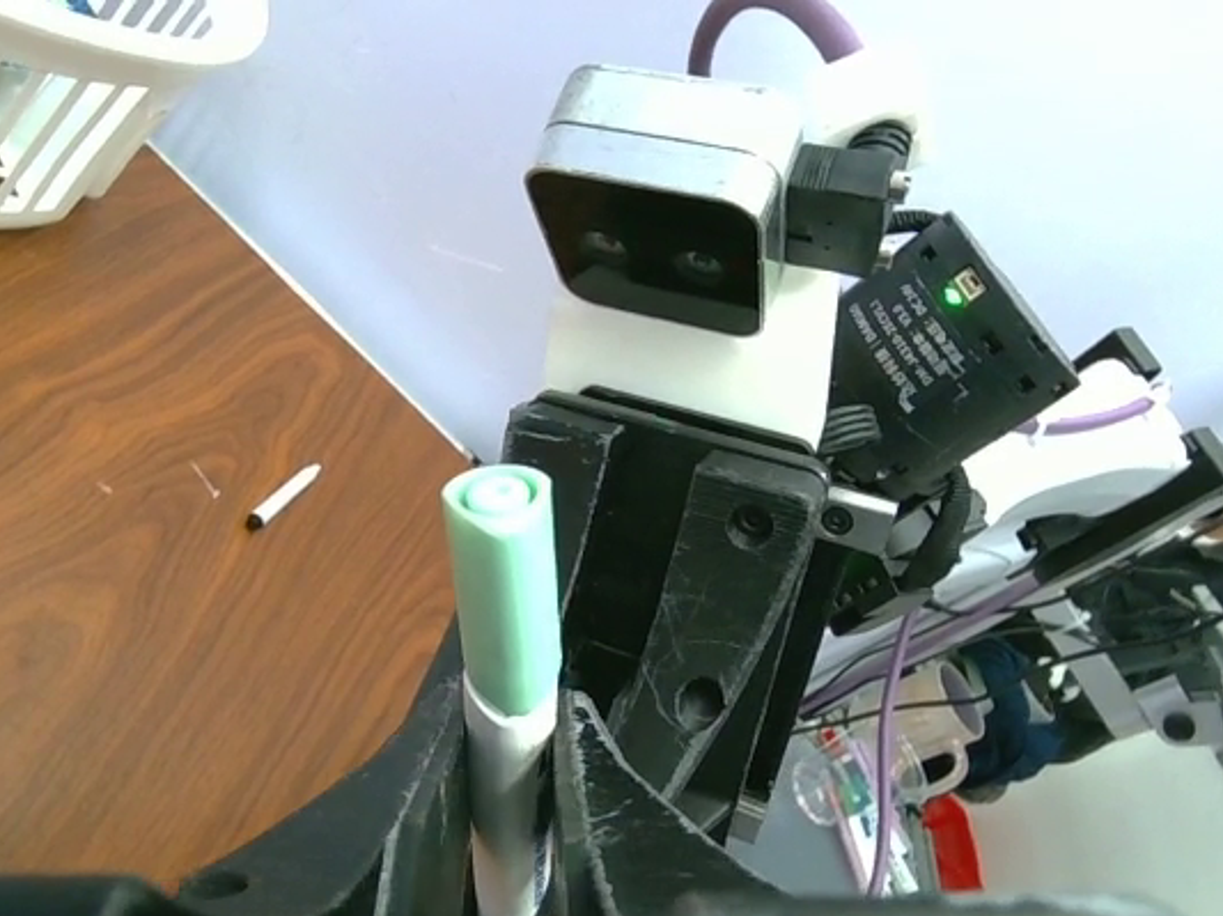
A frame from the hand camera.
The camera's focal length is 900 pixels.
please estimate depth for the green cap
(Unit: metres)

0.099

Planning a pinch grasp on the green cap: how wide is it in metres?

0.012

